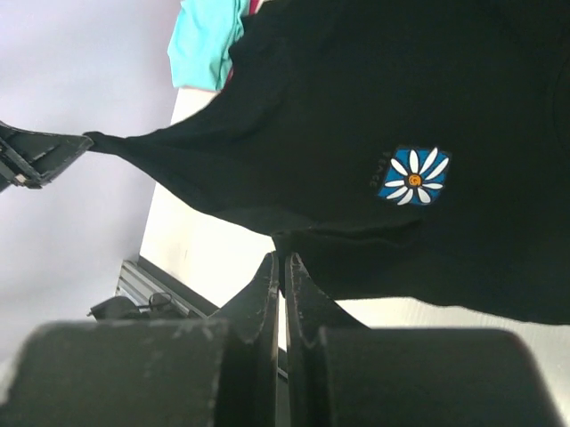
Of the spot at (x=175, y=280) and the spot at (x=489, y=212), the more distant from the viewpoint is the spot at (x=175, y=280).
Measured point to point, the spot at (x=489, y=212) and the spot at (x=240, y=398) are 34.5 cm apart.
distance from the spot at (x=456, y=142) to the spot at (x=535, y=399) is roughly 37.7 cm
The camera's distance to the spot at (x=16, y=280) comes out to 75.2 cm.
Going straight from the spot at (x=175, y=280) to the spot at (x=20, y=111) covers 46.8 cm.
